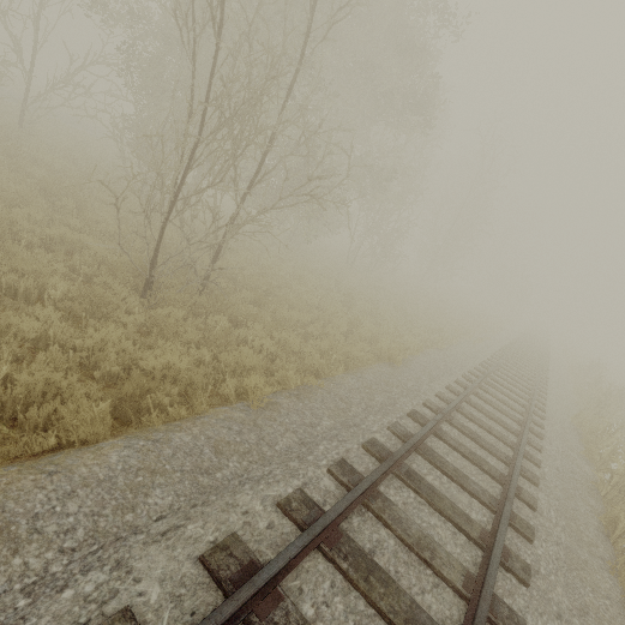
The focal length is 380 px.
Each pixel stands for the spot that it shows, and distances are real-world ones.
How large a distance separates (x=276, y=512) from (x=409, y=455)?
8.99 feet

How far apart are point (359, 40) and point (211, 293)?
49.5 ft

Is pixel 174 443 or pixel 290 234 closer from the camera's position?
pixel 174 443

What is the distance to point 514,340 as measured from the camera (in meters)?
25.6

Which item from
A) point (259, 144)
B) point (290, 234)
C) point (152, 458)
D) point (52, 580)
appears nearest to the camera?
point (52, 580)

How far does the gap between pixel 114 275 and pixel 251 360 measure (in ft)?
11.8

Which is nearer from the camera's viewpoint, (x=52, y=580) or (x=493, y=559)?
(x=52, y=580)

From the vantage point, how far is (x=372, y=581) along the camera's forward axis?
11.8ft

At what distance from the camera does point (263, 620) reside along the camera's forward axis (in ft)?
9.44

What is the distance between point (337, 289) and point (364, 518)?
13.2 metres

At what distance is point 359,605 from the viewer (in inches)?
133

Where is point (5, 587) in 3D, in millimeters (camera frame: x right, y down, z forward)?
(-1992, 1785, 2618)

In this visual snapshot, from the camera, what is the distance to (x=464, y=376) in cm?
1149

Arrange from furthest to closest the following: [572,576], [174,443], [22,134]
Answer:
[22,134] > [572,576] > [174,443]

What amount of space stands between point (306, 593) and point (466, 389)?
27.4 feet

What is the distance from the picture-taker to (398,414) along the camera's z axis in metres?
7.21

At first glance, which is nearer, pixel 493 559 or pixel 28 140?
pixel 493 559

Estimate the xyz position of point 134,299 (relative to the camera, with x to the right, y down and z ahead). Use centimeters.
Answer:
(-344, -26, 760)

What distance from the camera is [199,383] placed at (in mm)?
5908

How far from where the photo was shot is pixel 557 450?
955cm

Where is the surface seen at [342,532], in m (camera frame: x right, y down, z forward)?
(0.31, 2.24, 3.97)

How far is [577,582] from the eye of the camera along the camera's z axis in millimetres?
5241

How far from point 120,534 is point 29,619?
82 cm
